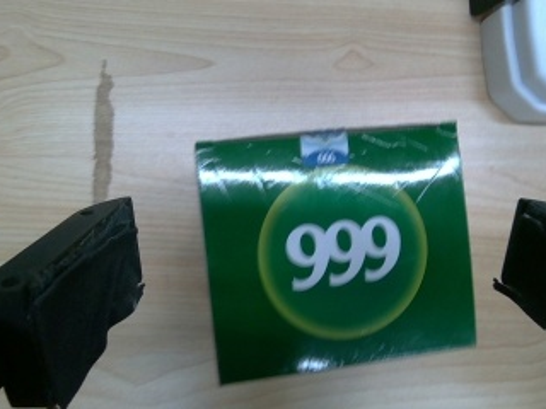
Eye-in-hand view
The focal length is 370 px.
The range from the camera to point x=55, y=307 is 6.3 centimetres.
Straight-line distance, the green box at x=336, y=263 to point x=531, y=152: 16.0 centimetres.
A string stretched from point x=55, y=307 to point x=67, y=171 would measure 13.9 centimetres.
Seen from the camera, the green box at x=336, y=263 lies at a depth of 11.5 centimetres.
